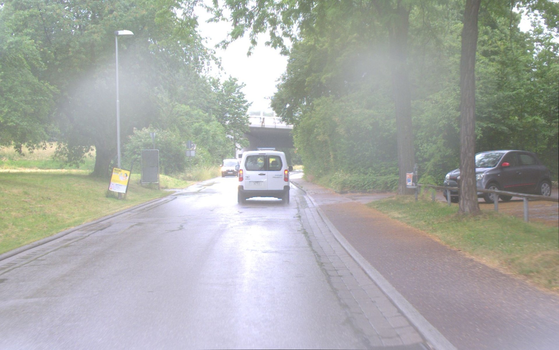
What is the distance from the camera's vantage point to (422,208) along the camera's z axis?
24838mm

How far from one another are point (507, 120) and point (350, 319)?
3208 cm

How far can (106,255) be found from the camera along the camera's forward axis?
15538 millimetres

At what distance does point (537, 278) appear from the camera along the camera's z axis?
1127cm

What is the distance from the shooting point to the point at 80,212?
85.7 feet

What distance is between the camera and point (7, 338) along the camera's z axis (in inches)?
333

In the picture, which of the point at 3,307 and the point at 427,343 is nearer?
the point at 427,343

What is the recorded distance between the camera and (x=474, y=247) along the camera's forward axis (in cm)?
1490

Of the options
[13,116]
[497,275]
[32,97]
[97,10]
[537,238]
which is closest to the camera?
[497,275]

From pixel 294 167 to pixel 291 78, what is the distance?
76.7ft

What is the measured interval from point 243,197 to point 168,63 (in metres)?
10.4

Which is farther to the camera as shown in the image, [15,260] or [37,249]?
[37,249]

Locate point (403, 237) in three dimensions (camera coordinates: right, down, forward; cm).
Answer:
(223, 116, 1763)

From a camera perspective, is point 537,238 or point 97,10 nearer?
point 537,238

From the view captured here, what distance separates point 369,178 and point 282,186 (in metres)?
8.94

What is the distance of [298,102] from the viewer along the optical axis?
6082 cm

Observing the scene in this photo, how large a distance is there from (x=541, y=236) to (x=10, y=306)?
340 inches

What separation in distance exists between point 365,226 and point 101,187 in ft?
62.4

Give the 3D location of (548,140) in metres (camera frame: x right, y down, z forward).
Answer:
(10.96, -1.25, 40.39)

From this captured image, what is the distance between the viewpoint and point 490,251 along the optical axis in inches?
554

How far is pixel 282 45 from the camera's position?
34.9 m

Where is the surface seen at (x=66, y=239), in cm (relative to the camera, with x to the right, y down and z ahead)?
(-410, 130, 1934)

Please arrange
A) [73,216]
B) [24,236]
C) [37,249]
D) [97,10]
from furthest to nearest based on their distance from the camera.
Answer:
1. [97,10]
2. [73,216]
3. [24,236]
4. [37,249]
